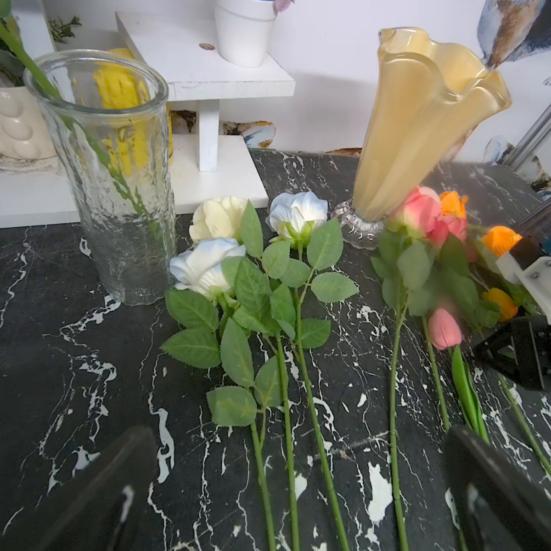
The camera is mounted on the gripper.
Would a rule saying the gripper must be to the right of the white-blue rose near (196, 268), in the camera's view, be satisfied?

Yes

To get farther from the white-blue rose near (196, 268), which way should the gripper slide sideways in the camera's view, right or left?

Right

